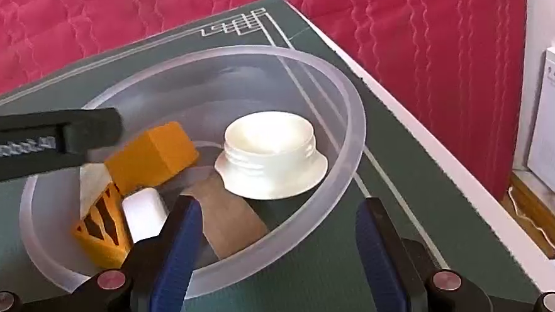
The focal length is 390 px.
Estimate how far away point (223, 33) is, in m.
0.448
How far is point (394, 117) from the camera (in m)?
0.253
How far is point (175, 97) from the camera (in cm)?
31.2
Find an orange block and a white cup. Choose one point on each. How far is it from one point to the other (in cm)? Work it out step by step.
Orange block: at (165, 150), depth: about 22.2 cm
White cup: at (269, 159), depth: about 19.8 cm
Difference in the image plane: about 6.2 cm
Depth difference = 22.2 - 19.8 = 2.4 cm
Total distance = sqrt(difference in the image plane^2 + depth difference^2) = sqrt(6.2^2 + 2.4^2) = 6.6 cm
